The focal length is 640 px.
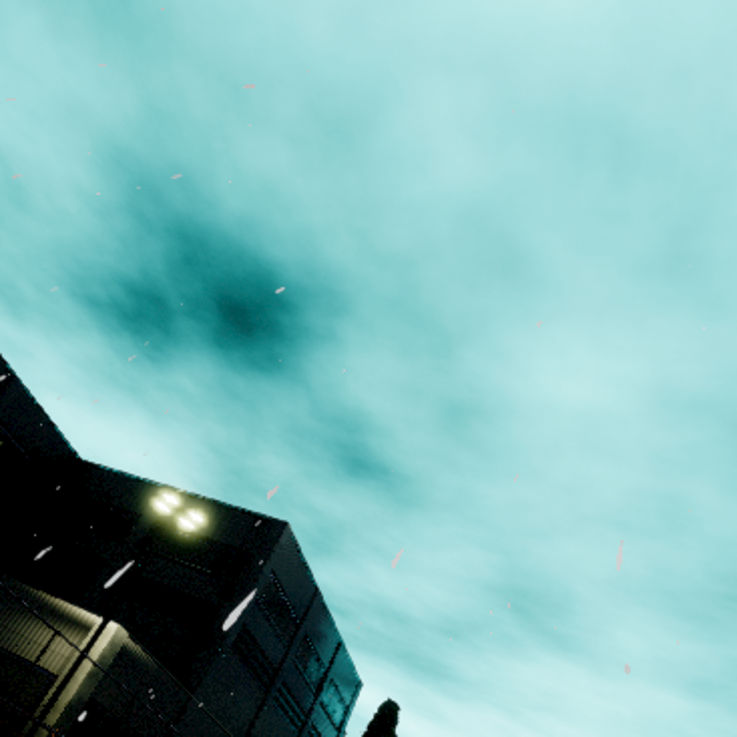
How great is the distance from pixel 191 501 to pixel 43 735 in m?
17.4

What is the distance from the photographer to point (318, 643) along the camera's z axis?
42695 millimetres

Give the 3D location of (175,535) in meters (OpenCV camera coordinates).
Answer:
(-11.41, 9.90, 36.23)

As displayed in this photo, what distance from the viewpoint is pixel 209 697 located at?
30.9 m

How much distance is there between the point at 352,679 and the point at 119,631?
31.7 m

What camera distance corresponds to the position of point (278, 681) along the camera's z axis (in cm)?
3737

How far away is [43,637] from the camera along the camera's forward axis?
940 inches

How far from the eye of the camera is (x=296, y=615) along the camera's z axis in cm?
3876

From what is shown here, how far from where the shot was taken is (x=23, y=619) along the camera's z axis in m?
24.6

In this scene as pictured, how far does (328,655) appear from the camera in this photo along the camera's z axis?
147ft

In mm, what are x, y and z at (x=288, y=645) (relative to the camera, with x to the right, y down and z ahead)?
(-5134, 17207, 38392)

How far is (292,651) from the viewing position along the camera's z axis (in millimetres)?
38546

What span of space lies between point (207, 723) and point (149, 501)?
13.2 m

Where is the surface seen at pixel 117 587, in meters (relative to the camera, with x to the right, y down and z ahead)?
(-14.08, 12.31, 34.13)

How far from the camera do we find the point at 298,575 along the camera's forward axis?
3811cm

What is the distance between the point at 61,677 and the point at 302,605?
61.4 ft
